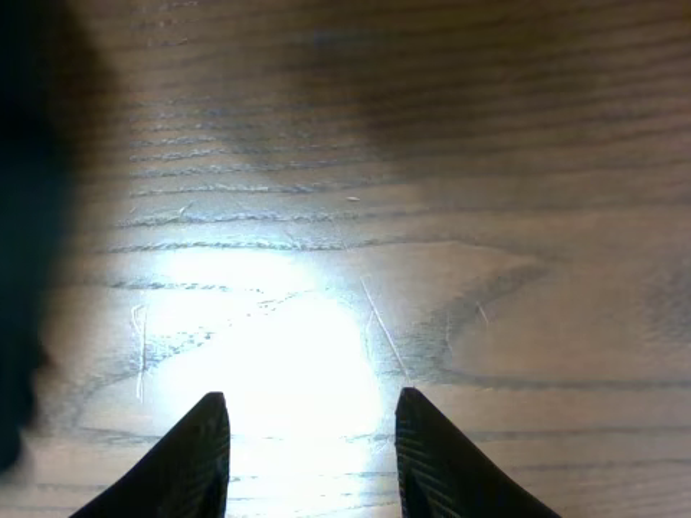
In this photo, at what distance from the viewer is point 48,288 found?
6.00 inches

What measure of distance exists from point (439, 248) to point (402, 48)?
2.49 inches

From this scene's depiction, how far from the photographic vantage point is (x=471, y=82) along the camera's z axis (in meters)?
0.142

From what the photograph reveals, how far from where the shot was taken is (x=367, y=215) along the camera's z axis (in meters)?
0.152

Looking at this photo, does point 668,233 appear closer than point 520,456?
Yes

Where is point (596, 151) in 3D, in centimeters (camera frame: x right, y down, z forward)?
(7.8, -3.4, 15.1)

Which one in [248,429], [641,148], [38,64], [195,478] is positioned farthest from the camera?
[248,429]

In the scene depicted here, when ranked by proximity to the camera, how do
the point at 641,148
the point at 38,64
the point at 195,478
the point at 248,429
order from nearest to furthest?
the point at 195,478 → the point at 38,64 → the point at 641,148 → the point at 248,429

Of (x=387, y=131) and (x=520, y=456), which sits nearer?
(x=387, y=131)

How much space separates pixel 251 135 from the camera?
0.141 meters

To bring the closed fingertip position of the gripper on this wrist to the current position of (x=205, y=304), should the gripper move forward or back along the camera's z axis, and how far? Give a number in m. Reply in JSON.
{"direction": "forward", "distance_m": 0.064}

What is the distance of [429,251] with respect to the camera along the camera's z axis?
15.8 centimetres

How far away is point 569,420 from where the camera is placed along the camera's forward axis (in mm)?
185

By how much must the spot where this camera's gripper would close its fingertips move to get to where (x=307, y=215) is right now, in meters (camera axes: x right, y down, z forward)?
(-0.005, -0.049, 0.056)

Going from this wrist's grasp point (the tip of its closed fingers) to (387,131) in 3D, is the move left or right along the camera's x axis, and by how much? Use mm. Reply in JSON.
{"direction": "right", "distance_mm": 20}

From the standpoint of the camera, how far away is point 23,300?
0.502ft

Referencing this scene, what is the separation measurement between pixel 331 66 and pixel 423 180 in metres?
0.045

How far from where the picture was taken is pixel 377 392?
175 mm

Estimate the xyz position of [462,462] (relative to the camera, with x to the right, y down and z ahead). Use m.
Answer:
(0.017, 0.030, 0.069)

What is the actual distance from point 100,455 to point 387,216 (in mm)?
144

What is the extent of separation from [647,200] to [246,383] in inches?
5.87

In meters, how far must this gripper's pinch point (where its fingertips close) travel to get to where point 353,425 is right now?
0.090

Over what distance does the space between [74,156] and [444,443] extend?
0.134m

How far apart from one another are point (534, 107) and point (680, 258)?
0.245 ft

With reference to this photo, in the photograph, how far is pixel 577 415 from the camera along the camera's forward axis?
0.605 ft

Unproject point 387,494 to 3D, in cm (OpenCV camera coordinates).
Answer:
(1.7, 9.5, 19.1)

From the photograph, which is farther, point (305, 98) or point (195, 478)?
point (305, 98)
